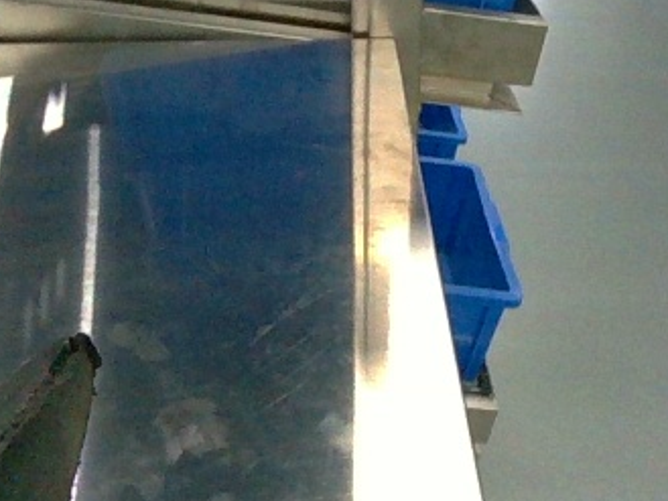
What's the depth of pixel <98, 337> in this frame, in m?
0.410
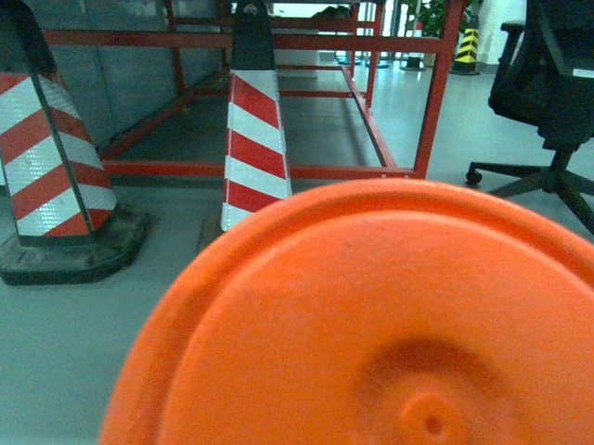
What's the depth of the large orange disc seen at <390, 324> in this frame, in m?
0.081
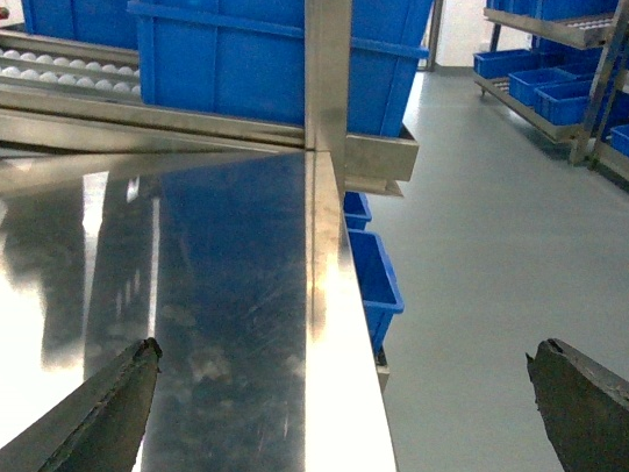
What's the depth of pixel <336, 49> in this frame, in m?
0.661
